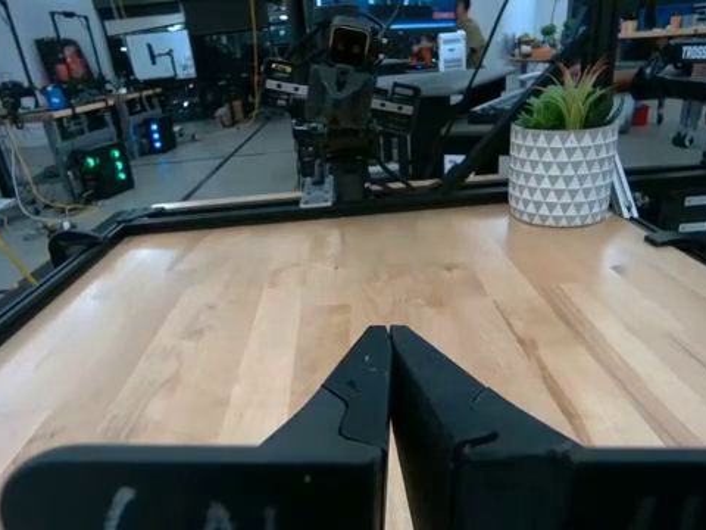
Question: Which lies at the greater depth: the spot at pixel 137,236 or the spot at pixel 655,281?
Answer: That would be the spot at pixel 137,236.

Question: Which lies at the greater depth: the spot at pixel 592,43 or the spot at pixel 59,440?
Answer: That would be the spot at pixel 592,43.

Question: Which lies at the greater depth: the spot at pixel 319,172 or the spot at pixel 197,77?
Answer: That would be the spot at pixel 197,77.

